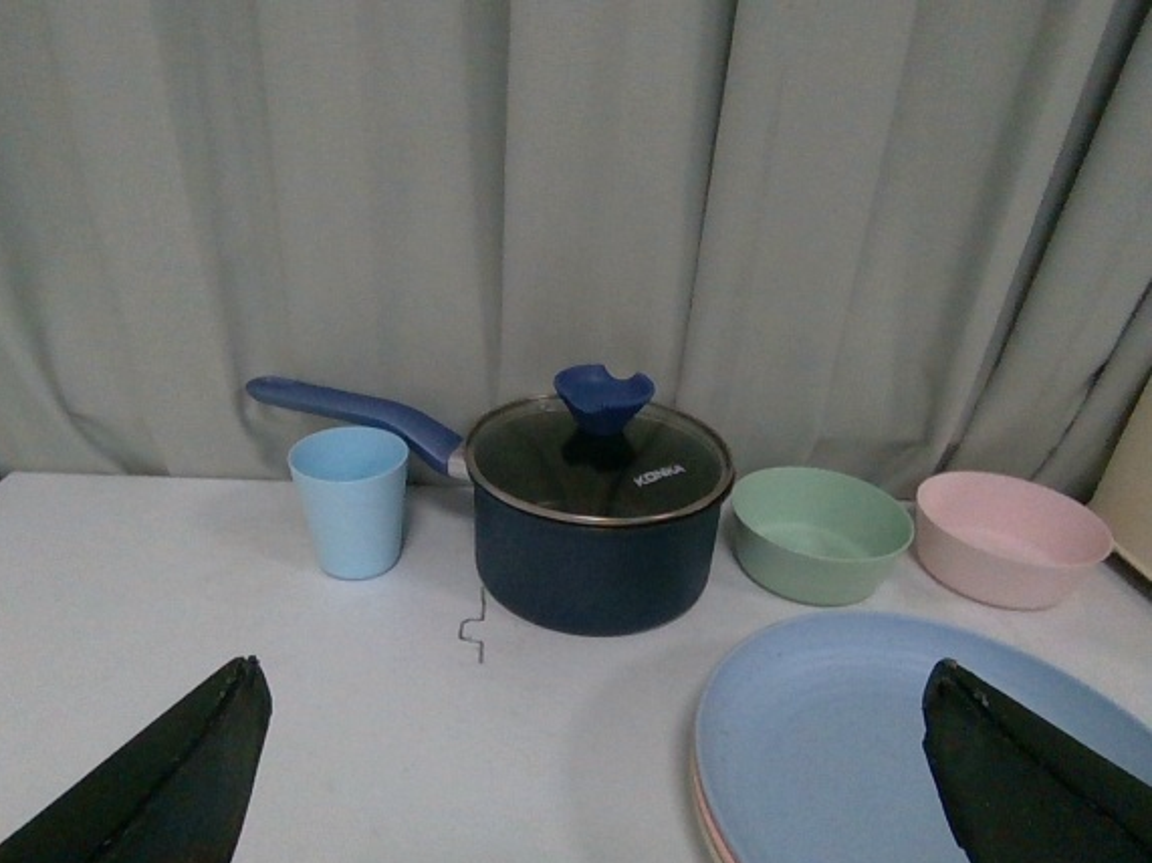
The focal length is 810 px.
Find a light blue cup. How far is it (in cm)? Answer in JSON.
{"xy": [352, 523], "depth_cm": 50.8}
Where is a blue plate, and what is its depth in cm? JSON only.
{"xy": [822, 797], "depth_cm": 38.3}
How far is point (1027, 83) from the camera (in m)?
0.464
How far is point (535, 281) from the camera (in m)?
0.530
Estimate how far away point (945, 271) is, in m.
0.532
